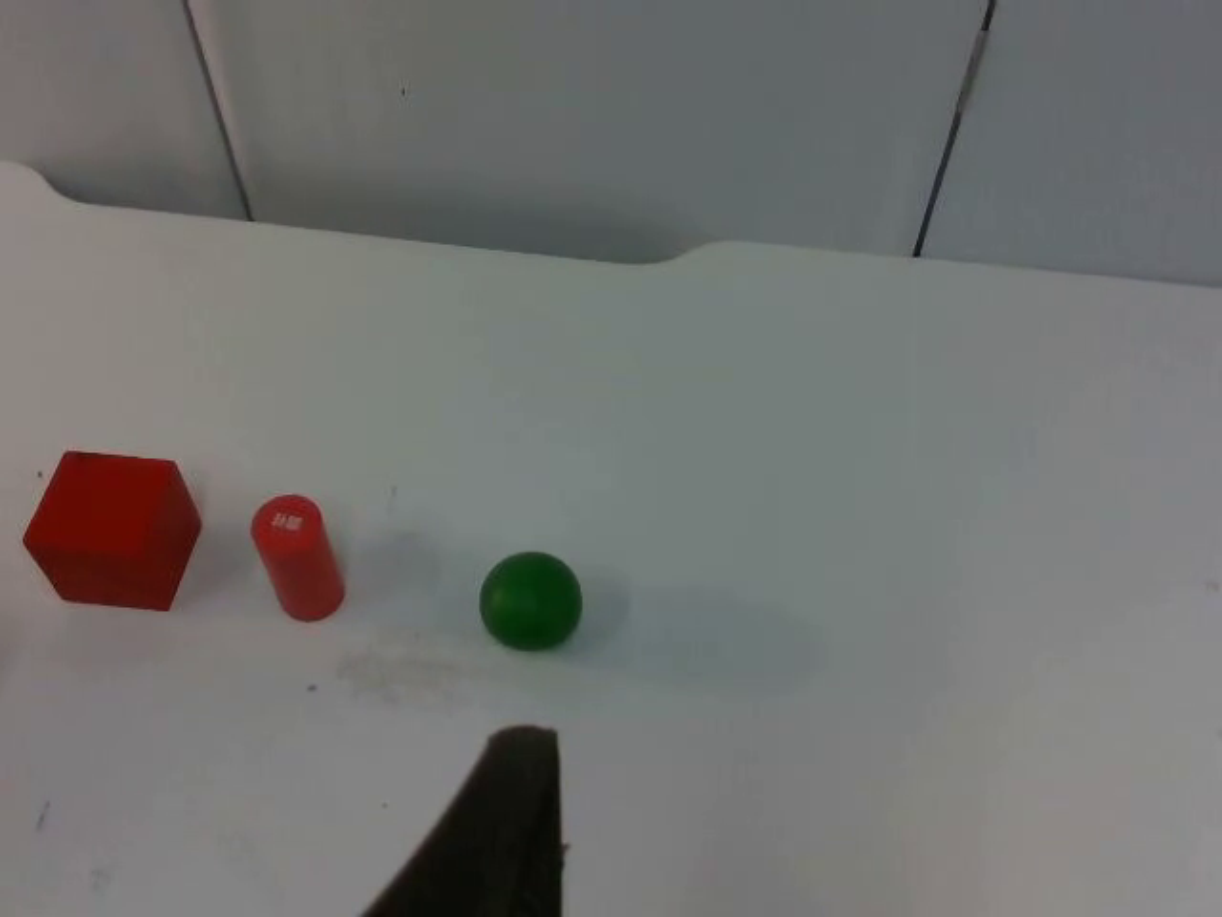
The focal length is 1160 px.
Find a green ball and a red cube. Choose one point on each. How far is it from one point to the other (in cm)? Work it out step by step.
Green ball: pixel (531, 591), depth ≈ 49.4 cm
Red cube: pixel (111, 533), depth ≈ 49.2 cm
Gap across the image ≈ 17.7 cm
Depth gap = 49.4 − 49.2 = 0.2 cm
Distance = √(gap across the image² + depth gap²) = √(17.7² + 0.2²) = 17.7 cm
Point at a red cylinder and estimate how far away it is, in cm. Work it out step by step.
Location: (287, 526)
Opposite edges: (267, 568), (328, 548)
Size in pixels = √((328 − 267)² + (568 − 548)²) = 64 px
Real size ≈ 2.6 cm
Depth = focal length × real size / size in pixels = 1160 × 2.6 / 64 = 47.1 cm
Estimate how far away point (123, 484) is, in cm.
50.8
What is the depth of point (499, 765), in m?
0.105
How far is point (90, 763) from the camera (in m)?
0.484
